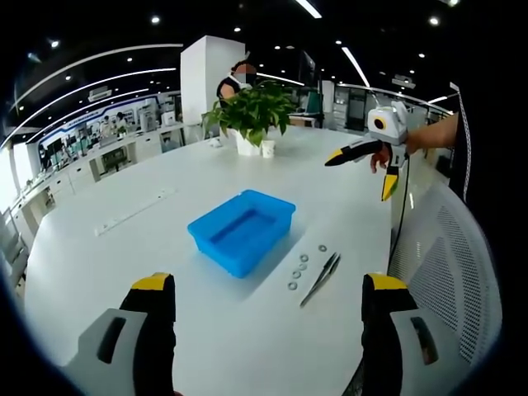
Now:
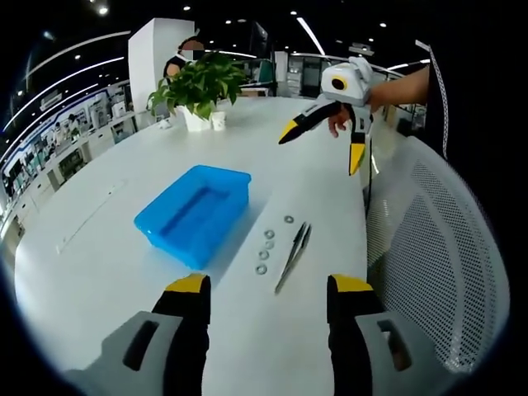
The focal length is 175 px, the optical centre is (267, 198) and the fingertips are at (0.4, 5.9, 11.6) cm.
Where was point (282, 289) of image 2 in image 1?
[307, 304]
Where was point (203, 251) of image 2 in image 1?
[246, 263]
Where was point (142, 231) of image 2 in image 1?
[194, 237]
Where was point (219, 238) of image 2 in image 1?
[261, 255]
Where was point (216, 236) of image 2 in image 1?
[259, 253]
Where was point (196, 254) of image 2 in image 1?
[240, 265]
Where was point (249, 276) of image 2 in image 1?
[281, 290]
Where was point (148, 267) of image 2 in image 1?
[191, 268]
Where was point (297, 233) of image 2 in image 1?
[327, 260]
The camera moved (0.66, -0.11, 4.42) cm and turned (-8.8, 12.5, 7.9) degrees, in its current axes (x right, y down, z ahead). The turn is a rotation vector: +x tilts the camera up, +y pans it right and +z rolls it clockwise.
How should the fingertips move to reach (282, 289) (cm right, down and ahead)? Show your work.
Match in image 1: (307, 304)
Lens distortion: too large to triangulate
Depth ≈ 18.6 cm
Right of the camera ≈ 1.8 cm
Down from the camera ≈ 10.7 cm
From the fingertips = (right, down, depth) - fingertips = (1.8, 10.7, 18.6) - (0.4, 5.9, 11.6) = (1.4, 4.8, 7.0) cm
Between the fingers? no
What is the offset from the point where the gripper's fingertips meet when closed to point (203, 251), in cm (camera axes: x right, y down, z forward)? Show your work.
Match in image 1: (246, 263)
Lens distortion: too large to triangulate
Depth ≈ 19.5 cm
Right of the camera ≈ -7.8 cm
Down from the camera ≈ 6.3 cm
From the fingertips = (right, down, depth) - fingertips = (-7.8, 6.3, 19.5) - (0.4, 5.9, 11.6) = (-8.2, 0.4, 7.9) cm
Between the fingers? no
